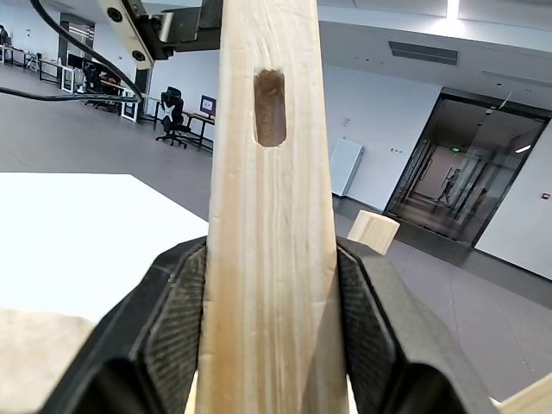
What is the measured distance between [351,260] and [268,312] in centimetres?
2.8

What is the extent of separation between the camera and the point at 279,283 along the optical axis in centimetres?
7.7

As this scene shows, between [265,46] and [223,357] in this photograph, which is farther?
[265,46]

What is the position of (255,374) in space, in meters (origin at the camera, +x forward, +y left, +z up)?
(0.071, 0.005, -0.041)

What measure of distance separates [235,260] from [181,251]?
0.016 metres

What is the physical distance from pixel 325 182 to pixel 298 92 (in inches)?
1.36

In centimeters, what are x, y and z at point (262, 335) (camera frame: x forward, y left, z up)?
(7.3, 0.3, -3.2)

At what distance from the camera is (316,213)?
0.273 feet

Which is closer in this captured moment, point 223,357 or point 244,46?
point 223,357

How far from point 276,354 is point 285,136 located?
7.1 cm

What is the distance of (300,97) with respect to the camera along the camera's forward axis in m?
0.093

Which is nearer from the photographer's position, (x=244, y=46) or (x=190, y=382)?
(x=190, y=382)

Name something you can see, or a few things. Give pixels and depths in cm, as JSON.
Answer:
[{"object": "leg", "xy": [272, 259], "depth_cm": 7.9}]

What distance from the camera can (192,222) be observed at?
64.0 centimetres

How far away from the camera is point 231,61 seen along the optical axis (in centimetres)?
9.5

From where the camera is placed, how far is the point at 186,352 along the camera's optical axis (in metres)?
0.068

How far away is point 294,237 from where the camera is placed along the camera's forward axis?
0.266 feet

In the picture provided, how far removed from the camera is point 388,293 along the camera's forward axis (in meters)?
0.060
